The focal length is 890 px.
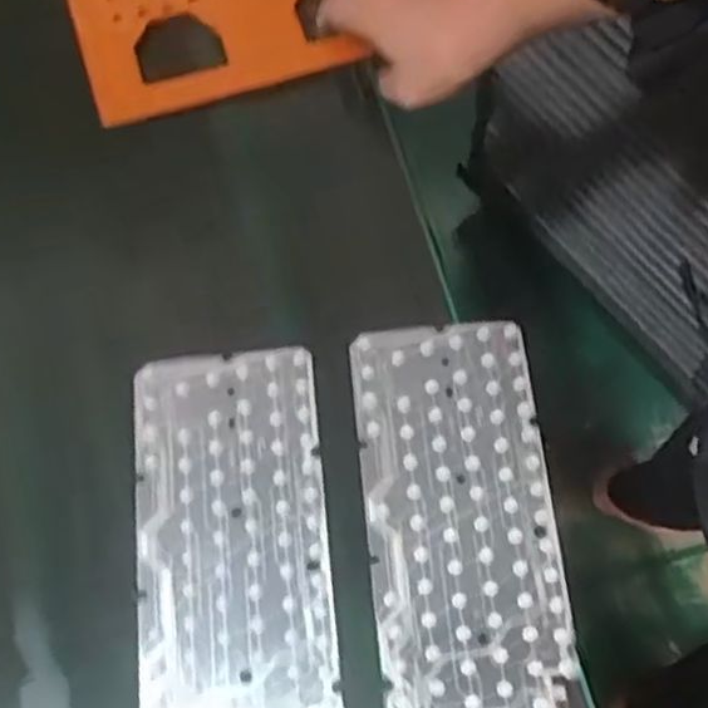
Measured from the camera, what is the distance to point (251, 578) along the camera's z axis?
0.515 meters

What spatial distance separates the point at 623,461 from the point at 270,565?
93.6 cm

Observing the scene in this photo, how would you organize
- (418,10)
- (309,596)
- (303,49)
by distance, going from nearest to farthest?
(309,596) < (418,10) < (303,49)

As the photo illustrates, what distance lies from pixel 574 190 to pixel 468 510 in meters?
0.676

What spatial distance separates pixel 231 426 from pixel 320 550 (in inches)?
3.79

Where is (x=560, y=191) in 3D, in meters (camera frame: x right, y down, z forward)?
(0.260, -0.200, 1.114)

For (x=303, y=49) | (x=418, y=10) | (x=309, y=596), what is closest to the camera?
(x=309, y=596)

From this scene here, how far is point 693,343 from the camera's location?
1129mm

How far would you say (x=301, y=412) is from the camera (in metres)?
0.550

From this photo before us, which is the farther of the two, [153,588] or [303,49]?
[303,49]

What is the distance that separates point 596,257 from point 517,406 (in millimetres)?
660

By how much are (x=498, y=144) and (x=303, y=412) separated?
0.684 m

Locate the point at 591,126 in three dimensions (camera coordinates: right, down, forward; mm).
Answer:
(270, -254, 1008)

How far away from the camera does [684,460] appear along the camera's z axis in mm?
1170

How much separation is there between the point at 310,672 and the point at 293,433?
141 millimetres

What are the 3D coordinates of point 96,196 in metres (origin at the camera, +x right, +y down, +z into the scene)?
(-0.199, -0.120, 0.715)

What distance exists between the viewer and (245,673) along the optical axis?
49.4 cm

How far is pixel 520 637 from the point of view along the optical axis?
0.492 metres

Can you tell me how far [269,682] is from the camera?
49.0 centimetres

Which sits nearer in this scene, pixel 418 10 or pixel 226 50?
pixel 418 10

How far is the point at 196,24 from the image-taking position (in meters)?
0.658

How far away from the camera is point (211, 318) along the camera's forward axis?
762mm

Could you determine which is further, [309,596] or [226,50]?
[226,50]
